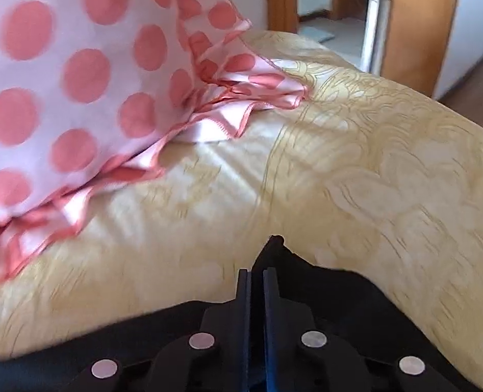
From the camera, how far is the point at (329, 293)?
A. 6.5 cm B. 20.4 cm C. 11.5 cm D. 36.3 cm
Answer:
C
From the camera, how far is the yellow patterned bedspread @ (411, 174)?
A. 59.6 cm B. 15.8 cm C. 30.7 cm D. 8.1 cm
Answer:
B
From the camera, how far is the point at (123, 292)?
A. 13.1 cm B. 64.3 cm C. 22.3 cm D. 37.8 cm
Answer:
A
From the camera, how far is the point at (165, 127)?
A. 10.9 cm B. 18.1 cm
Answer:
B
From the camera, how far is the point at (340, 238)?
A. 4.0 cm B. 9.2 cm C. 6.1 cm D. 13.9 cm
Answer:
D
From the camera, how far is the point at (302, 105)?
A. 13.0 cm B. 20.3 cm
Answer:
B
